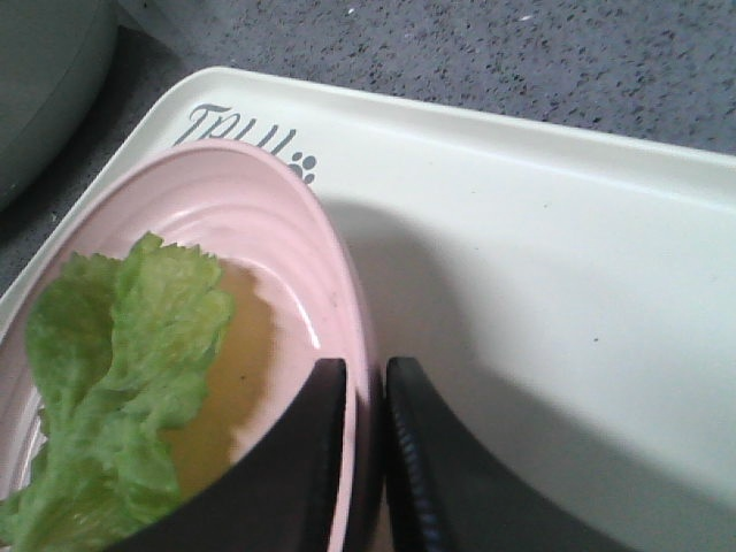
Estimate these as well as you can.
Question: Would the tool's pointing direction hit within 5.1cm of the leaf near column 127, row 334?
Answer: no

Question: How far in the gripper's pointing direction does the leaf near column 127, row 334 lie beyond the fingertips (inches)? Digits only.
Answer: 2.4

